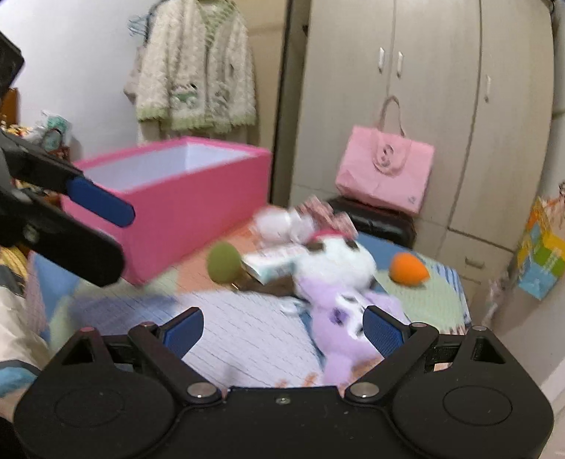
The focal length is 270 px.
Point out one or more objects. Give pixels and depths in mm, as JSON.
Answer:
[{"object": "pink box", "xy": [183, 210], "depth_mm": 305}, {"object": "purple plush toy", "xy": [346, 325], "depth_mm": 213}, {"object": "wardrobe", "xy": [435, 103], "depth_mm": 846}, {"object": "pink tote bag", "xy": [385, 177], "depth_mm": 912}, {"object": "dark stool", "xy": [379, 221], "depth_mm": 902}]

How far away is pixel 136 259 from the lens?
259 millimetres

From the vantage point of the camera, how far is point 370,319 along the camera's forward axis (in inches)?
4.52

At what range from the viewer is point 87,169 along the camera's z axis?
0.343 meters

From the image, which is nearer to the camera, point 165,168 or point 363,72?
point 165,168

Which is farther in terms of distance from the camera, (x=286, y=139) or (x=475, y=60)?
(x=286, y=139)

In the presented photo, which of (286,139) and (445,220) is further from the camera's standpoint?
(286,139)

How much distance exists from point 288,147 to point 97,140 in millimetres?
1099

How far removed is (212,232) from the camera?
0.371 m

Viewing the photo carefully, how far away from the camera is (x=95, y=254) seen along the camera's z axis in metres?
0.085

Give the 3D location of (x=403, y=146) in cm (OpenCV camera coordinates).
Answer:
(43.0, -30.1, 89.4)

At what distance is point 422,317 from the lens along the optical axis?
279 millimetres

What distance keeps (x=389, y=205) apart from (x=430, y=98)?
458 mm

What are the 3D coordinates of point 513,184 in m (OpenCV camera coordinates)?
(0.901, -0.195, 0.787)

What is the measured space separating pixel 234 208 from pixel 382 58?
2.989ft

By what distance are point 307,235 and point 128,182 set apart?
32.5 cm

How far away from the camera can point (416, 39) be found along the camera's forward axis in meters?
0.777

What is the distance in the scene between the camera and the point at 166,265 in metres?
0.303
